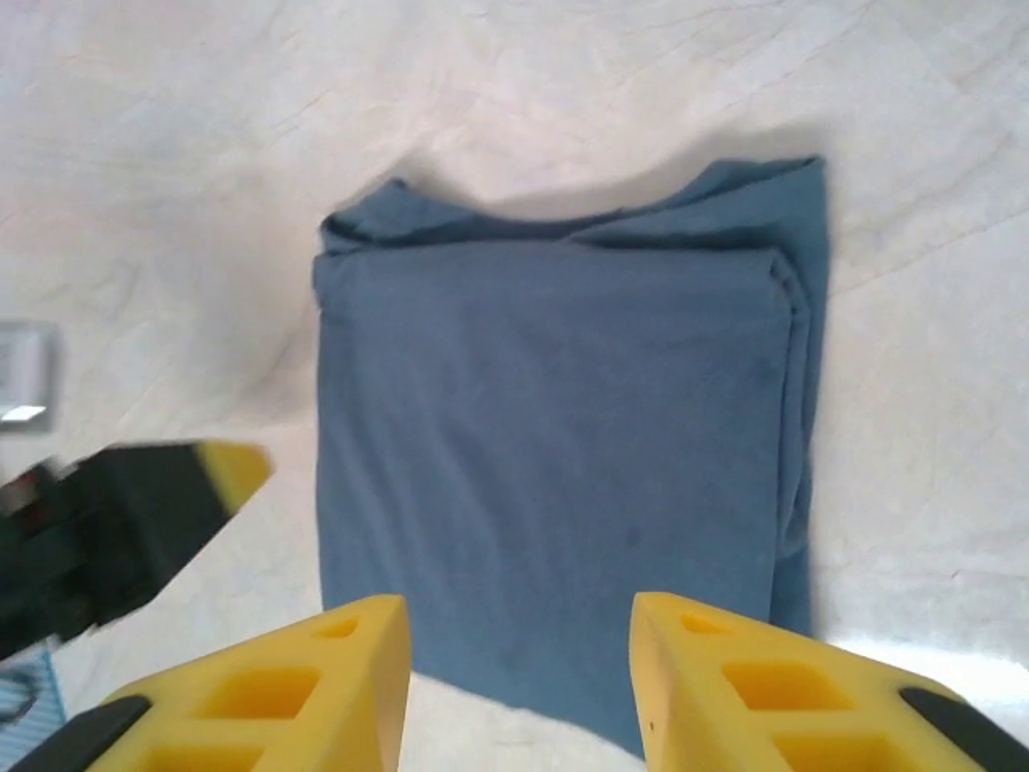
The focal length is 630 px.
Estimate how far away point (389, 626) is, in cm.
8.1
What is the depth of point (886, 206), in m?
0.204
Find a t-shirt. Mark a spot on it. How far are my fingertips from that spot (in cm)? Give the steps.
Where the fingertips would meet: at (517, 626), depth: about 9.3 cm
T-shirt: at (555, 418), depth: about 26.7 cm
Forward = object depth - fingertip depth = 26.7 - 9.3 = 17.4 cm
Right of the fingertips: about 1.9 cm
Down from the fingertips: about -2.2 cm
Distance = sqrt(forward^2 + right^2 + down^2) = sqrt(17.4^2 + 1.9^2 + (-2.2)^2) = 17.6 cm
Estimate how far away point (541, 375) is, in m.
0.266
